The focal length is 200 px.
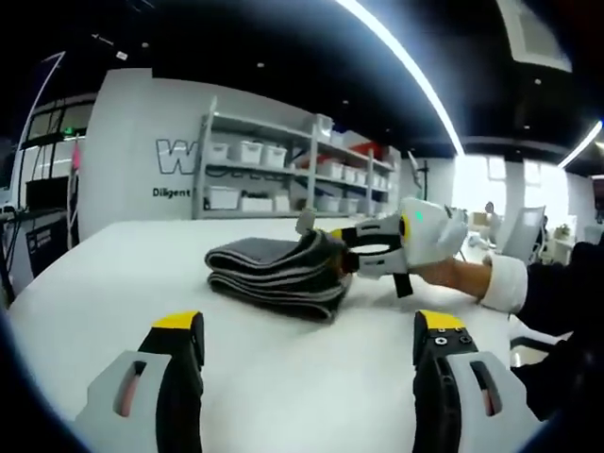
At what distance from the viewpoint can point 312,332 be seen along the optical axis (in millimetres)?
188

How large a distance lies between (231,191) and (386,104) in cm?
323.8

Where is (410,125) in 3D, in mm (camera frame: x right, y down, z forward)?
(2458, -2370, 3785)

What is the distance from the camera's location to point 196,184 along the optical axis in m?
2.347

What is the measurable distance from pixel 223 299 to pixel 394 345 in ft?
0.701

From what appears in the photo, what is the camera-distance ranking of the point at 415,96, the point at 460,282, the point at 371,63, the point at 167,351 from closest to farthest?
the point at 167,351, the point at 460,282, the point at 371,63, the point at 415,96

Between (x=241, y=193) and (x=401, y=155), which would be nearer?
(x=241, y=193)

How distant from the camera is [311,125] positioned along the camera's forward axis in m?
2.896

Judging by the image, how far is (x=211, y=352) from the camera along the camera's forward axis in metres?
0.137

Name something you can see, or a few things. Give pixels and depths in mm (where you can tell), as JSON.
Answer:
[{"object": "white table", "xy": [123, 283]}, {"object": "dark grey towel", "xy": [274, 272], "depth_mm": 234}, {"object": "chair", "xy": [524, 236]}]

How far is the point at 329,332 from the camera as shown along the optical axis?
18.9cm

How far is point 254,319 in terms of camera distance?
0.667 feet

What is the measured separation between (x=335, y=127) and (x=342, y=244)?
4.333m

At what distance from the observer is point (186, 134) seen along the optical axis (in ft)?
7.116

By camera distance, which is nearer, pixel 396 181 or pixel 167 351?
pixel 167 351

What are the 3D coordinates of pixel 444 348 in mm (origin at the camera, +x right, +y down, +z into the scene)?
(65, 57, 62)

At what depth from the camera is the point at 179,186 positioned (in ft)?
7.406

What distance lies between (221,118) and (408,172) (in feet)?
17.266
